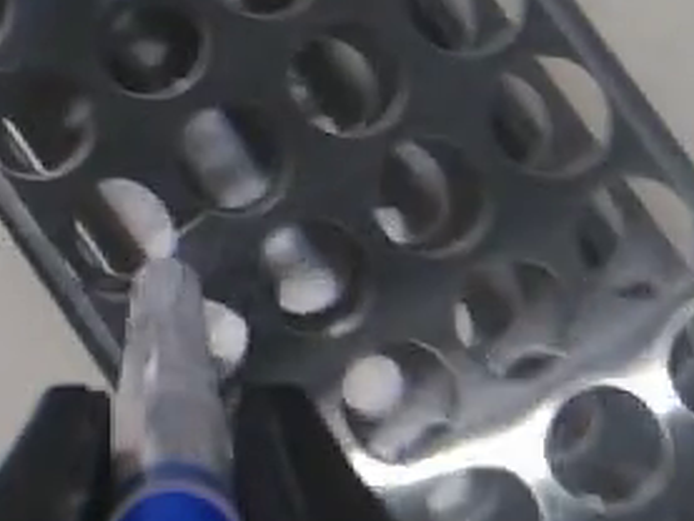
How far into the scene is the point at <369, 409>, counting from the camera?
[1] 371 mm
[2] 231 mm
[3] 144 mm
2
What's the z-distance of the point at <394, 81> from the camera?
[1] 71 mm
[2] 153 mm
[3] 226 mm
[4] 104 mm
3
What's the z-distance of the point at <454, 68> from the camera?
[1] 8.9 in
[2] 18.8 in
1
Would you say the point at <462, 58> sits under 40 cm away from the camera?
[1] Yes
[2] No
1
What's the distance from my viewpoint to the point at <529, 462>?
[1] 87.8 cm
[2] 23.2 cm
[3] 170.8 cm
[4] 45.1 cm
2
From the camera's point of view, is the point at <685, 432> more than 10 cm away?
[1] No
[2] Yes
2
